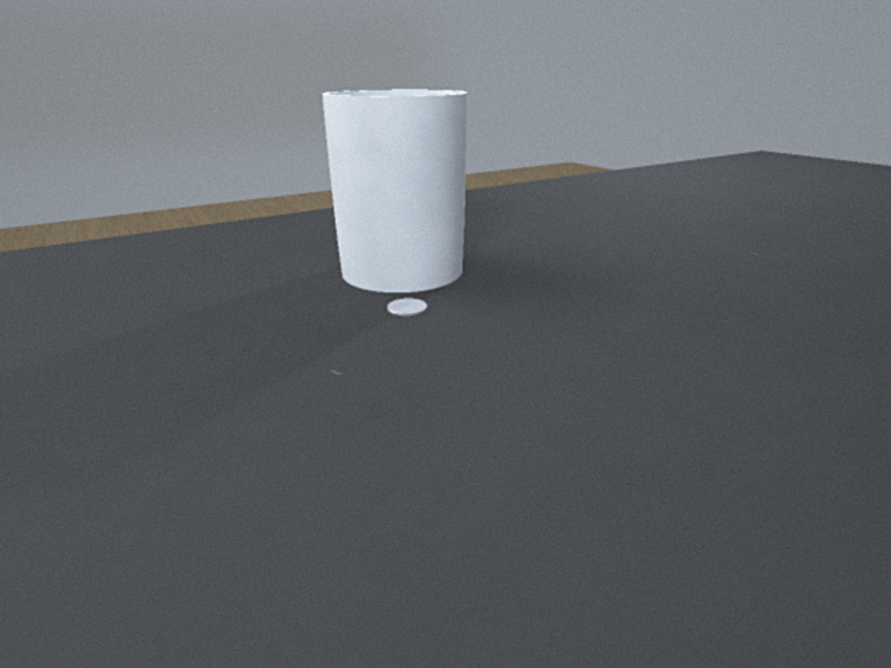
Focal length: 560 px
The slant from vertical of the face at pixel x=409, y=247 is 2°.
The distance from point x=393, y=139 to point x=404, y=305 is 9.8 centimeters.
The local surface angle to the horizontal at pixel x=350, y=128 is 90°.
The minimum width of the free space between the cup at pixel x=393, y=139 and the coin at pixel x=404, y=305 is 1.6 centimeters.
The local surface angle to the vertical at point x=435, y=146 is 0°.
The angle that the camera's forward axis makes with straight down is 64°.
